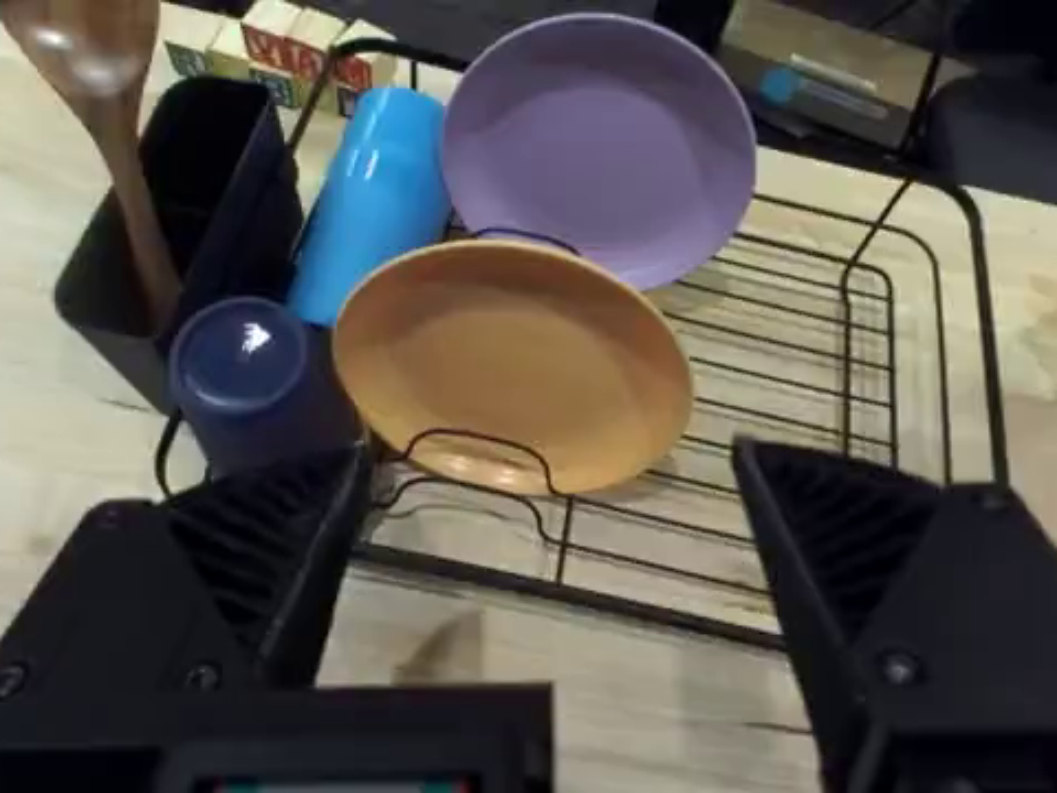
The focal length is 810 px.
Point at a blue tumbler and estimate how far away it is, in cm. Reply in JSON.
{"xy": [382, 210], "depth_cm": 43.7}
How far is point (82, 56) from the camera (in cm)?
34.4
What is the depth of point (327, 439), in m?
0.344
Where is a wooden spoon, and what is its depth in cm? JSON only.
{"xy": [82, 40], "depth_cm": 34.2}
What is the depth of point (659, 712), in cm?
42.4
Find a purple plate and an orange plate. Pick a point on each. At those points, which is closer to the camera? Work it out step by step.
Purple plate: pixel (597, 128), depth ~ 45.1 cm
Orange plate: pixel (498, 342), depth ~ 39.6 cm
Comparison: 39.6 < 45.1
Closer: orange plate
